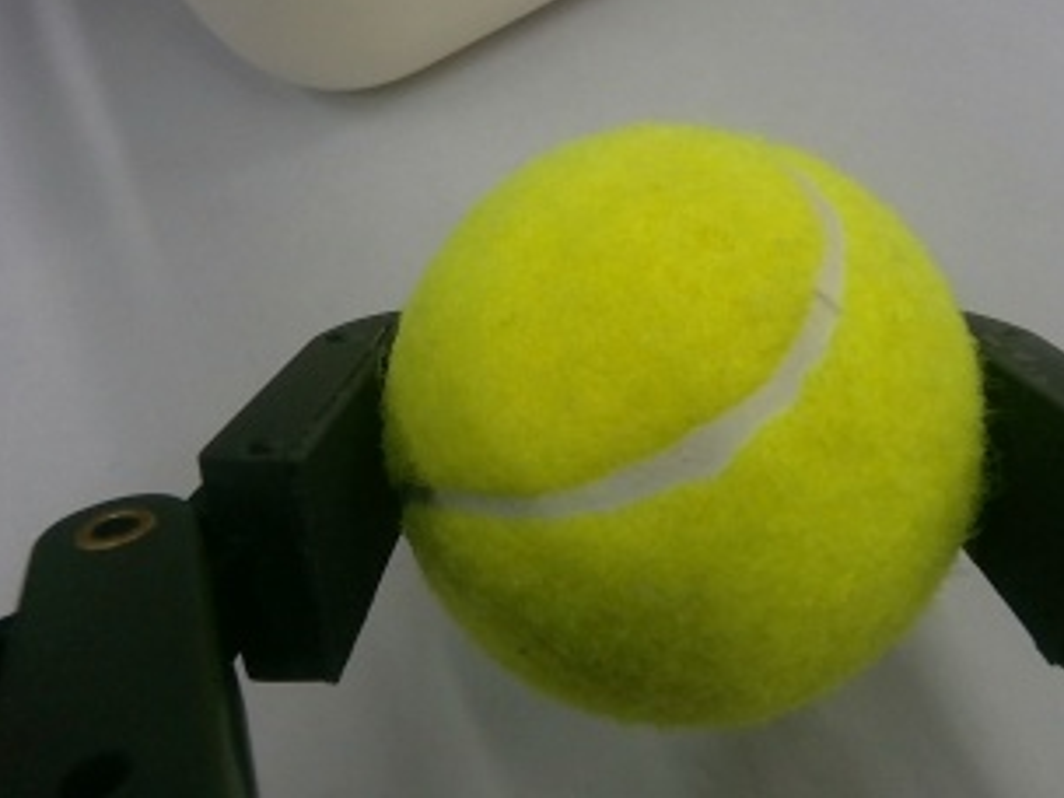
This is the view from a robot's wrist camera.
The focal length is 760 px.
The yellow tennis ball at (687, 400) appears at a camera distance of 0.066 meters.
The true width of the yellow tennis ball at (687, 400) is 0.062 meters.
